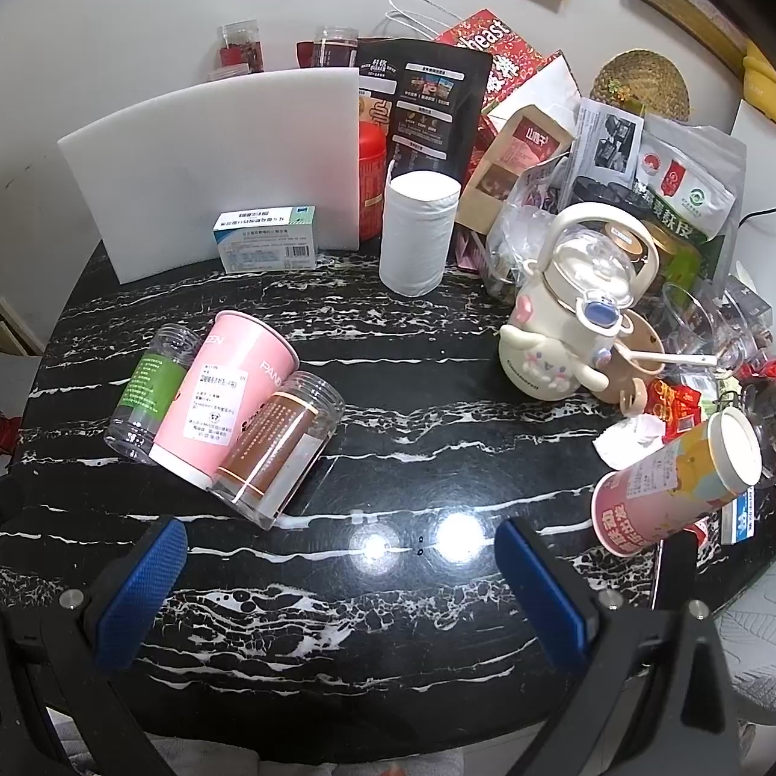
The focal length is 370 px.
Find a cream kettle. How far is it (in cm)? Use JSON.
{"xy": [557, 337], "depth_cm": 25.8}
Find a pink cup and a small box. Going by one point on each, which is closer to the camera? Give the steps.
Pink cup: pixel (240, 364), depth ~ 28.5 cm
Small box: pixel (257, 239), depth ~ 40.1 cm
Depths: 28.5 < 40.1
Closer: pink cup
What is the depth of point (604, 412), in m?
0.33
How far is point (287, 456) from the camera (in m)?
0.27
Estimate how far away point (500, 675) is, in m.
0.22
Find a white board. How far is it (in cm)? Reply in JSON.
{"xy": [156, 169], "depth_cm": 32.6}
